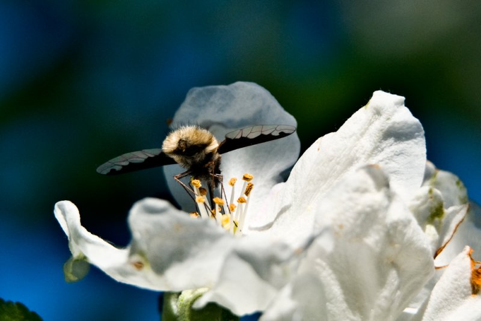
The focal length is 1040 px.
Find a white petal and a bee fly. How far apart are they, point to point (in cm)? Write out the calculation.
White petal: at (184, 256), depth ≈ 9.6 cm
Bee fly: at (194, 152), depth ≈ 12.8 cm
Offset in the image plane ≈ 1.0 cm
Depth offset = 12.8 - 9.6 = 3.2 cm
Straight-line distance = √(offset in the image plane² + depth offset²) = √(1.0² + 3.2²) = 3.4 cm
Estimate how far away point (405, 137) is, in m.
0.112
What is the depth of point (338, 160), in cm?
11.5
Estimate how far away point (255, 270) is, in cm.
9.1
